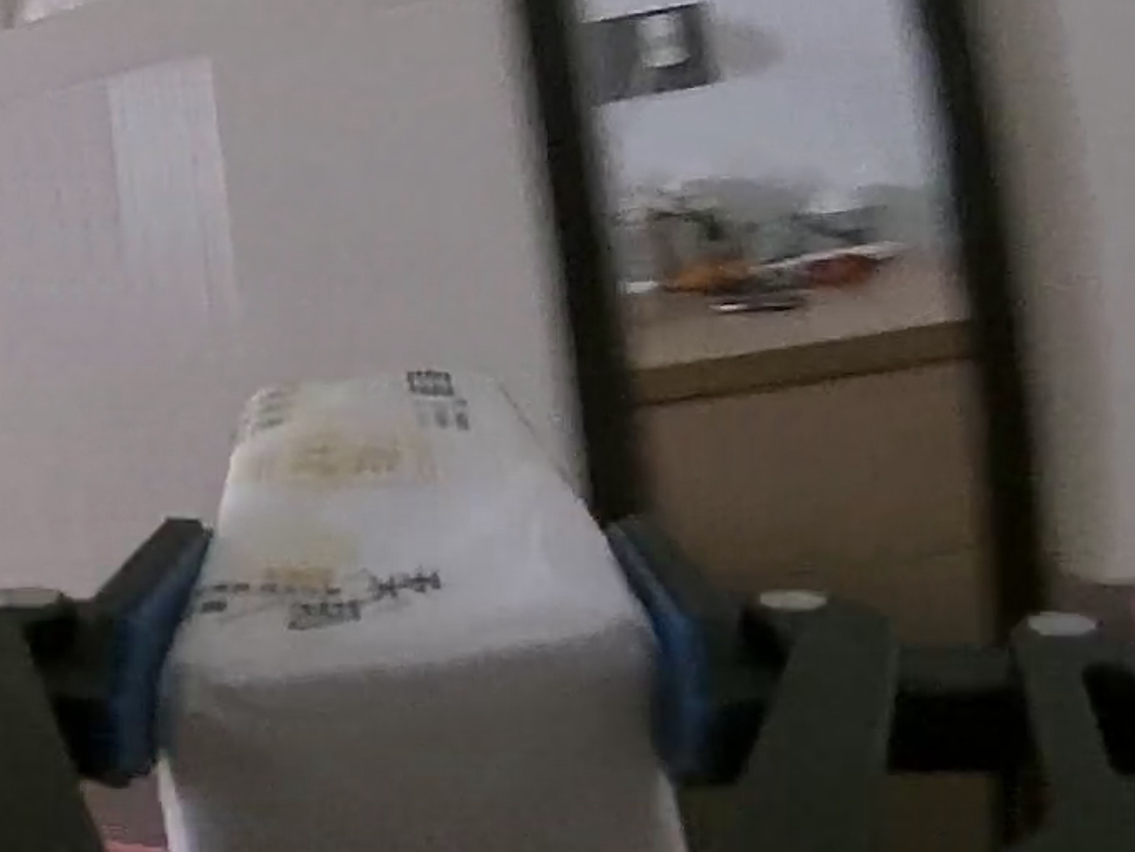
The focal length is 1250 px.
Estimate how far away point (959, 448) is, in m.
0.814
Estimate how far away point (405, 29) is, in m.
0.449
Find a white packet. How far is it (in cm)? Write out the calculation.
Location: (410, 561)
Opposite edges: (188, 613), (652, 660)
Size in pixels = sqrt((652 - 188)**2 + (660 - 613)**2) = 466 px
Actual size ~ 4.1 cm
Depth = focal length * actual size / size in pixels = 1250 * 4.1 / 466 = 11.0 cm
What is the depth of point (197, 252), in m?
0.479
